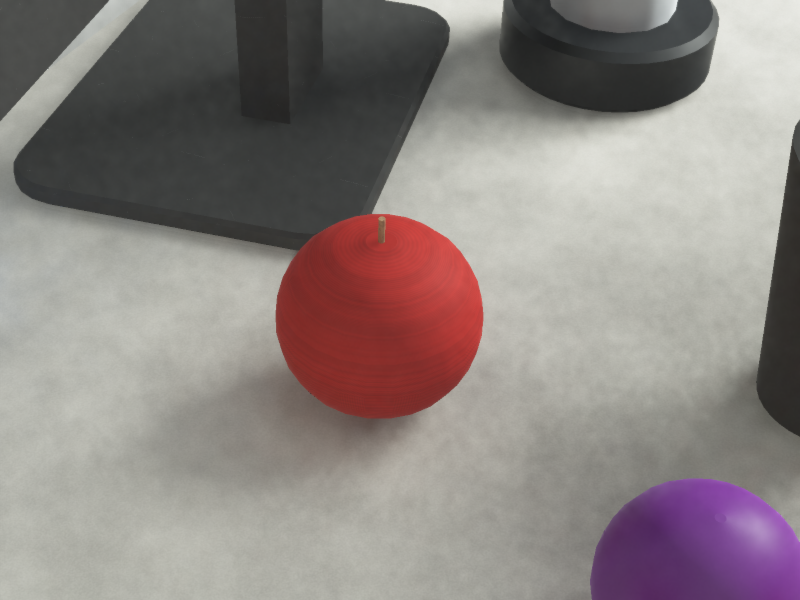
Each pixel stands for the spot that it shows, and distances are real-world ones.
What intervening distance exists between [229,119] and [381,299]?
216 mm

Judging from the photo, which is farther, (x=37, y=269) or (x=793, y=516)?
(x=37, y=269)

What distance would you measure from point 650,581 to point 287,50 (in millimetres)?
326

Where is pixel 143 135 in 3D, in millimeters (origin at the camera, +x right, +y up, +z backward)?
(-123, 79, -610)

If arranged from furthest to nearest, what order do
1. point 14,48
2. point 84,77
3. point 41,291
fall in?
point 84,77 > point 41,291 > point 14,48

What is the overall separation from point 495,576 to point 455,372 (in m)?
0.074

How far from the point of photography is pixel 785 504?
0.462 m

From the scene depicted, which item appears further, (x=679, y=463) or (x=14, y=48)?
(x=679, y=463)

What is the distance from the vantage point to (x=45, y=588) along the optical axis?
426 millimetres

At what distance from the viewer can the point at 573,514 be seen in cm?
45.6

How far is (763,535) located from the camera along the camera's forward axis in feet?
1.215

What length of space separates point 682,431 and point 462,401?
85 mm

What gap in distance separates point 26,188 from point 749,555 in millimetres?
369

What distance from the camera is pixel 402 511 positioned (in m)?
0.455

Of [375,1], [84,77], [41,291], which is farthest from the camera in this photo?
[375,1]

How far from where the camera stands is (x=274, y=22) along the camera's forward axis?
0.586m

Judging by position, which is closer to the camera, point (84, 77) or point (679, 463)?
point (679, 463)

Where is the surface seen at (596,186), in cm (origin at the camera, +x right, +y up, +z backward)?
(9.4, 5.4, -60.7)

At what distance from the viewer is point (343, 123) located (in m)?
0.623

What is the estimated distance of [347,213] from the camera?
569 mm

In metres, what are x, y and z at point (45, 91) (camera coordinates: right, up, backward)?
(-0.183, 0.107, -0.655)

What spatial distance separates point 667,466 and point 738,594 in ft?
0.382

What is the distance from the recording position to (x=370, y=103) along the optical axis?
2.092 feet
